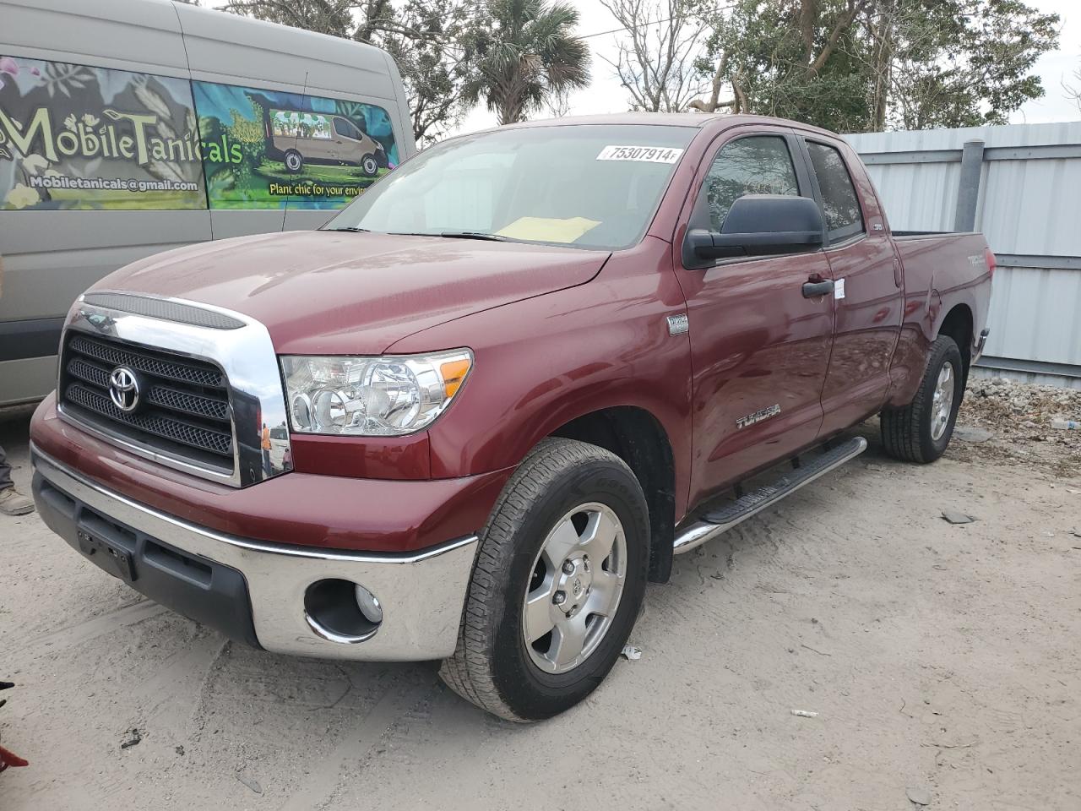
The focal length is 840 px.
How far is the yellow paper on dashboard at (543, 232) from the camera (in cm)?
294.5
